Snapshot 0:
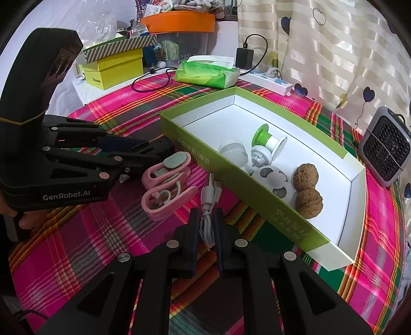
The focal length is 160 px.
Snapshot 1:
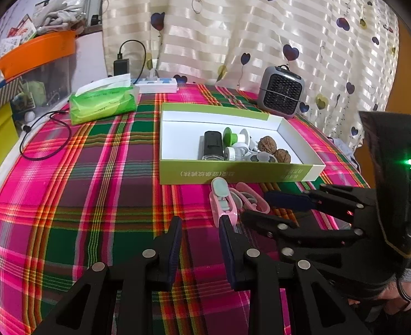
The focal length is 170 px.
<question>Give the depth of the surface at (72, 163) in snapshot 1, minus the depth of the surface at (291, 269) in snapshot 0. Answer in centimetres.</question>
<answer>12.4</answer>
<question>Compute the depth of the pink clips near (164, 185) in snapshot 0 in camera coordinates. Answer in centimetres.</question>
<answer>12.8</answer>
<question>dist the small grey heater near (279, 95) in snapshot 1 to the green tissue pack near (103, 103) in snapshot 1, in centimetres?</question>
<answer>40.7</answer>
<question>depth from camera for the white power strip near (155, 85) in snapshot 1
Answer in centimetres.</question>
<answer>38.3</answer>
